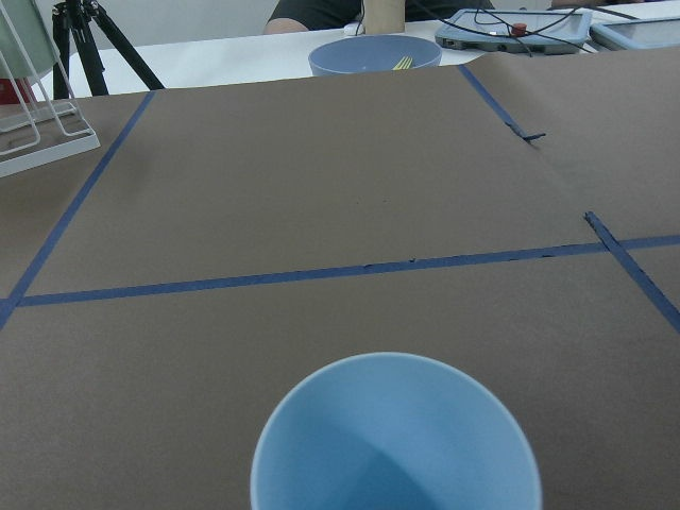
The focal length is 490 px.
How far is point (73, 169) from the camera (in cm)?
47.6
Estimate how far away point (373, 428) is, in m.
0.185
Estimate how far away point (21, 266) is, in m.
0.359
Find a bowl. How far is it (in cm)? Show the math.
Pixel: (364, 53)
Endpoints: (308, 58), (439, 47)
Size in the image = sqrt((439 - 308)**2 + (58 - 47)**2) = 131 px
Actual size ~ 19.6 cm
Distance = focal length * actual size / size in the image = 490 * 19.6 / 131 = 73.3 cm
